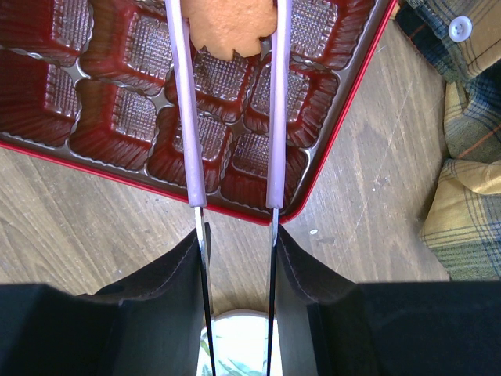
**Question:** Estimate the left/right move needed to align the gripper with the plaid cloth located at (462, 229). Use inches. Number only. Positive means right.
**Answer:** 5.9

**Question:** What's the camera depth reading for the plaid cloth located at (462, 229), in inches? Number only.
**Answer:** 8.1

